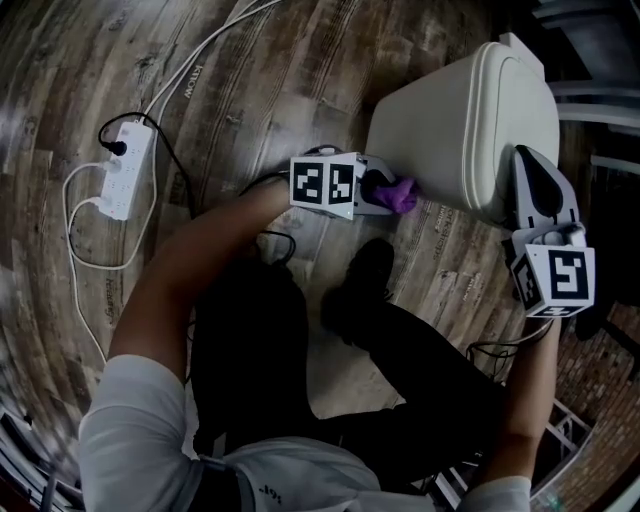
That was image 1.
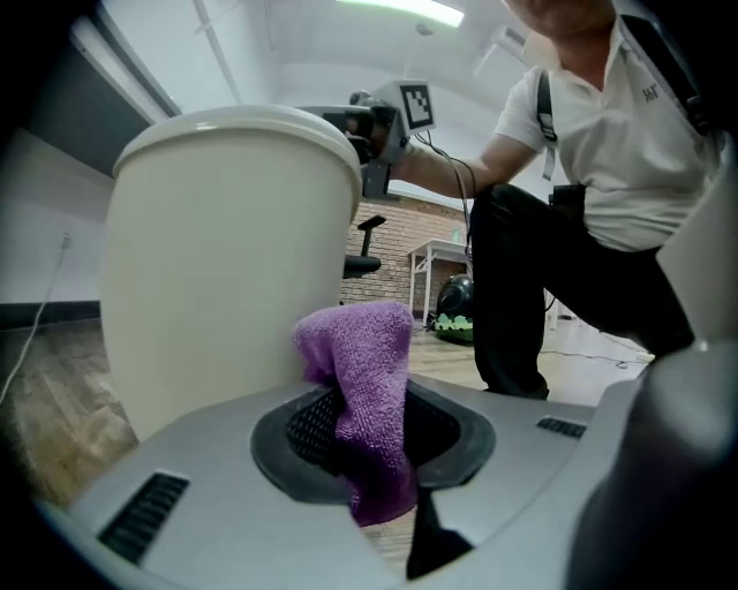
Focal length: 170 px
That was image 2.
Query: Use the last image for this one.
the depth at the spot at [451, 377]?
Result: I'd estimate 526 mm.
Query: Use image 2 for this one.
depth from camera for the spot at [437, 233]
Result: The spot at [437, 233] sits about 2006 mm away.
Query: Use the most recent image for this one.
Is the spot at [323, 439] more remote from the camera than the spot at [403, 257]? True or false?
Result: false
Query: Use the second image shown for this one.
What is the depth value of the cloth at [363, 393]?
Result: Close to 80 mm.
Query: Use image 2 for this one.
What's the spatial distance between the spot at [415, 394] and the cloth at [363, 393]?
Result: About 26 mm, straight-line.
